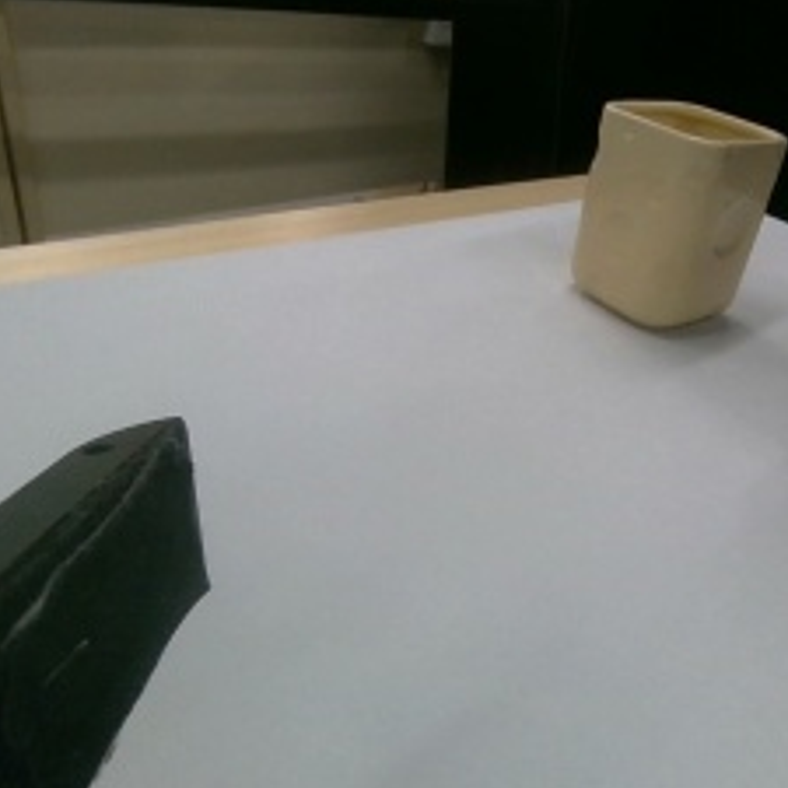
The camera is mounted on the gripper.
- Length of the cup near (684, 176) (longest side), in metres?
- 0.137 metres
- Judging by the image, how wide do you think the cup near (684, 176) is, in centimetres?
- 9.7 centimetres
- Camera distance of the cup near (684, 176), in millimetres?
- 381 millimetres
